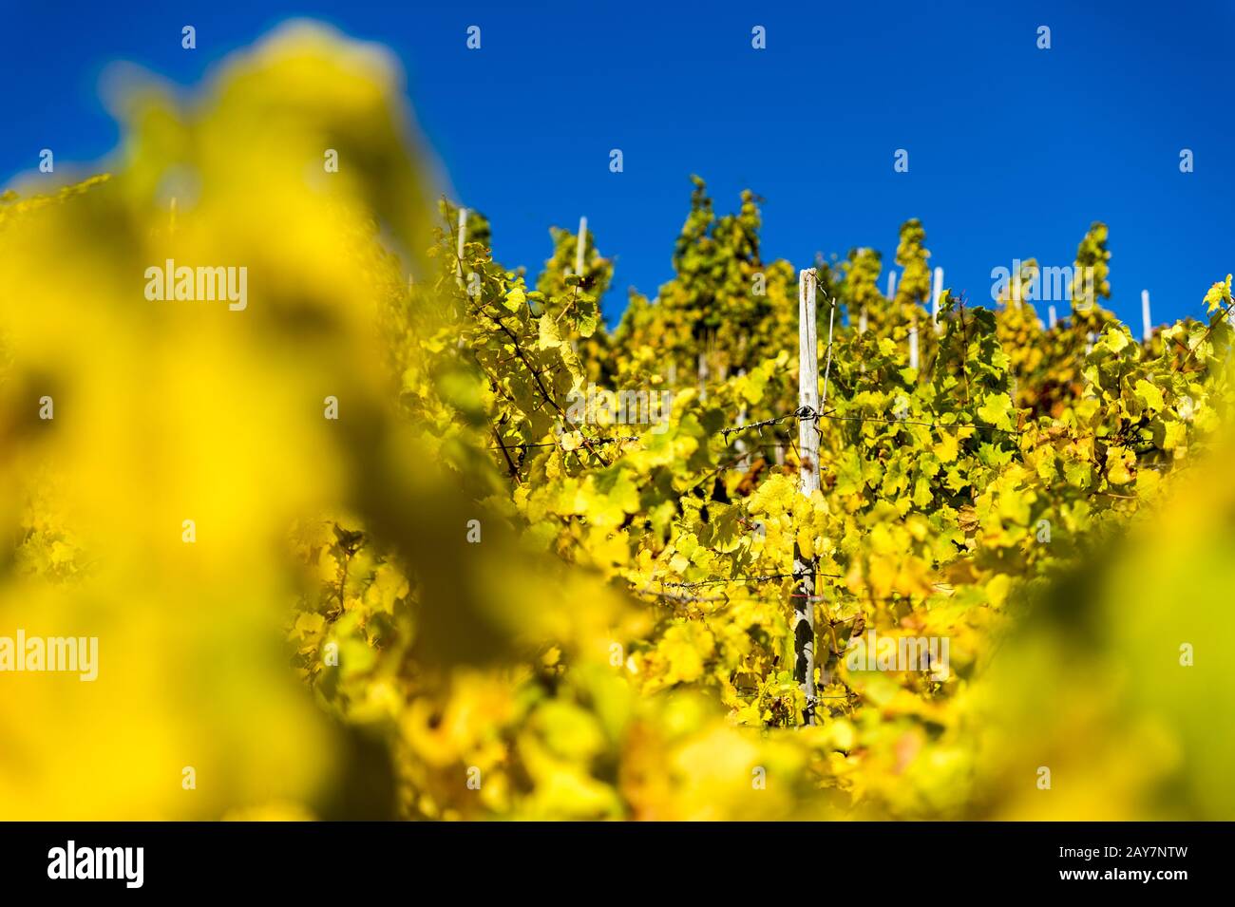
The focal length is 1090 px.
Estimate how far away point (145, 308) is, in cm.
147.8
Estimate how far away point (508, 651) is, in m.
1.55
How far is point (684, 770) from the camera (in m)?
1.56
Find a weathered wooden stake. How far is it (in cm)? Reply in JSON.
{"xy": [804, 487], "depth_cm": 385.5}
